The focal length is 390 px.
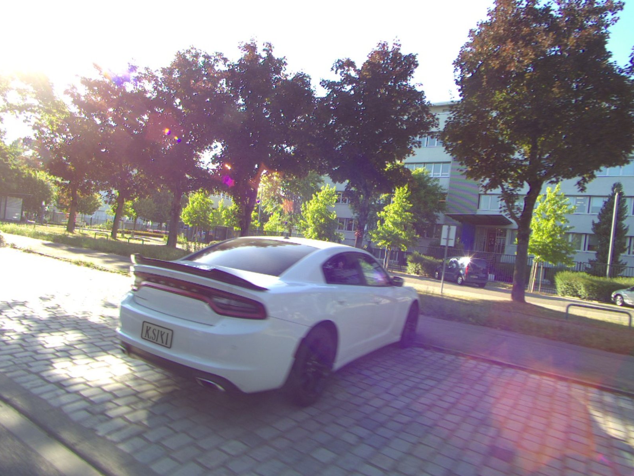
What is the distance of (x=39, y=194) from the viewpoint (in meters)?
55.1

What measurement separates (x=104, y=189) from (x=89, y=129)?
4.47m

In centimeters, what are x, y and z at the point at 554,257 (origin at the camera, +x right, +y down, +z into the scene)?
(1517, 123, 2509)

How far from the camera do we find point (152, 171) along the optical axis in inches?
890

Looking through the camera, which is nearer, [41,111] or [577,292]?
[41,111]

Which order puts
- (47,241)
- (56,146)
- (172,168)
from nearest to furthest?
1. (47,241)
2. (172,168)
3. (56,146)

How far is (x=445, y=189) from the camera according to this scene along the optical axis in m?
47.4

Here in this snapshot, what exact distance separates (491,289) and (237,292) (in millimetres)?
25342

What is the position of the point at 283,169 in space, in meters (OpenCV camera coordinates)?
(-1.75, -3.42, 20.51)

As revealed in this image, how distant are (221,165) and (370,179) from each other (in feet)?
22.8

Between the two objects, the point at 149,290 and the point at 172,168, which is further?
the point at 172,168

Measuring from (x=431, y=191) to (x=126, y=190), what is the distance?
3004cm

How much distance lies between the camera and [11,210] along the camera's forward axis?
41.8m

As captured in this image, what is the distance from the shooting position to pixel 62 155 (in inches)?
1175

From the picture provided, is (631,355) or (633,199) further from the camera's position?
(633,199)

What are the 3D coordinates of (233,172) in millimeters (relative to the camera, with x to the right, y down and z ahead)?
(-3843, -2891, 18025)

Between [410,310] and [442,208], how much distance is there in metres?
39.8

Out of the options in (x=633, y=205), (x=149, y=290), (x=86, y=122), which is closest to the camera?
(x=149, y=290)

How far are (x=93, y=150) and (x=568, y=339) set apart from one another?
2780cm

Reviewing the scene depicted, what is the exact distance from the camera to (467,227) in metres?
41.7

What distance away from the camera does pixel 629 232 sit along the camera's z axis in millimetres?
37190

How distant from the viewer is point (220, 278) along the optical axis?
326 cm

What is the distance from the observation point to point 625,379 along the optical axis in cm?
552
